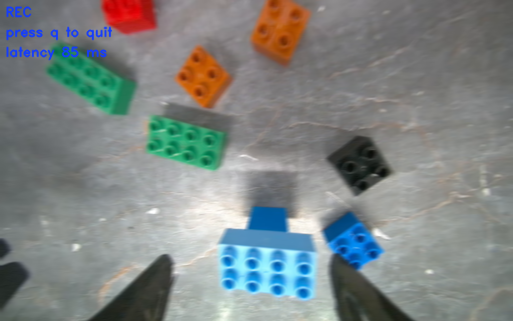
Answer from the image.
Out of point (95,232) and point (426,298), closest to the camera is point (426,298).
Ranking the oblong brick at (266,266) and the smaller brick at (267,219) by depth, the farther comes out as the smaller brick.
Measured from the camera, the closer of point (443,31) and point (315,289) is point (443,31).
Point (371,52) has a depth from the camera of 139 mm.
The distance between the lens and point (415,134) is 145 mm.
